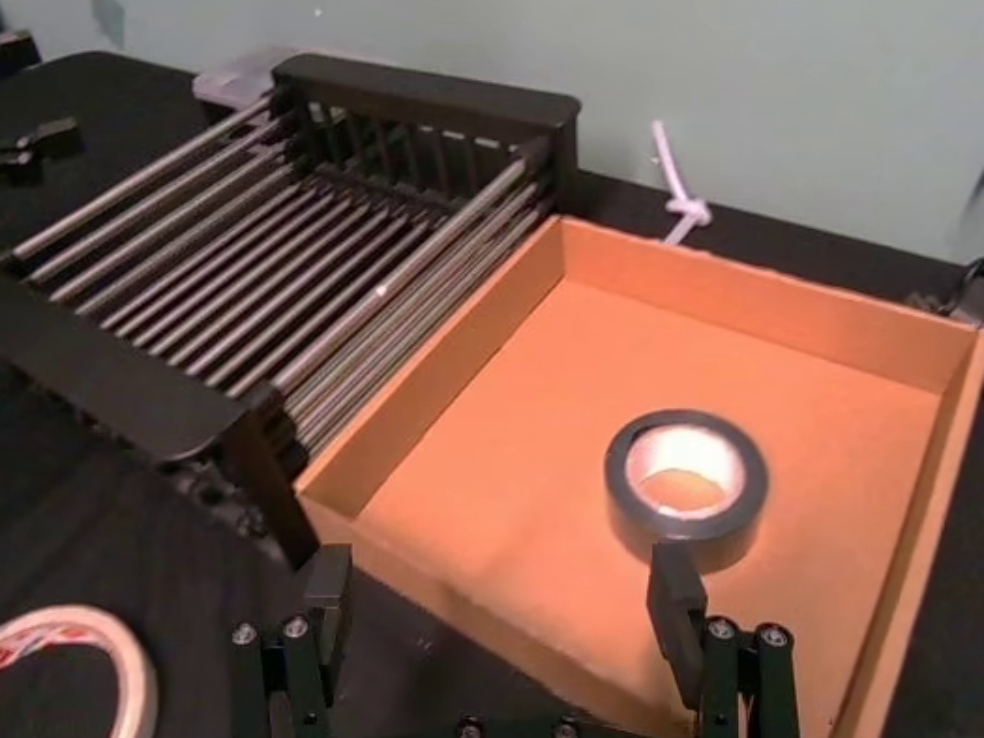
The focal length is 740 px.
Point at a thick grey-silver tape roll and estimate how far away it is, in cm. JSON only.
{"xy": [700, 442], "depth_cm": 29.2}
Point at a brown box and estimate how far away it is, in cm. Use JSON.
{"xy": [462, 484], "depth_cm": 31.5}
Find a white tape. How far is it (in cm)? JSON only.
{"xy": [49, 626], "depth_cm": 28.3}
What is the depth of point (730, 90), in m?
0.407
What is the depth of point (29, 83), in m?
0.780
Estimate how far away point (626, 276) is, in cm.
38.3
